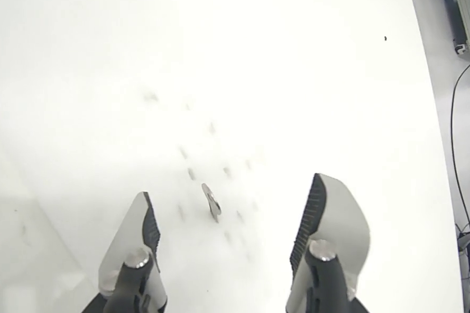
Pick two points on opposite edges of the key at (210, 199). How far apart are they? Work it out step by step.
Real size ≈ 2.3 cm
Opposite edges: (205, 184), (218, 219)
Apparent size = √((218 − 205)² + (219 − 184)²) = 37 px
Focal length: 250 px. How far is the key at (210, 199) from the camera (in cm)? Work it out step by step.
Depth = focal length × real size / apparent size = 250 × 2.3 / 37 = 15.5 cm
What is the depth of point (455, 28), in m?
2.074
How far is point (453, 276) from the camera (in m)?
0.303
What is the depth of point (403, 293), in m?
0.243
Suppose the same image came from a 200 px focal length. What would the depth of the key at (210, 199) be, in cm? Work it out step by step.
Depth = focal length × real size / apparent size = 200 × 2.3 / 37 = 12.4 cm
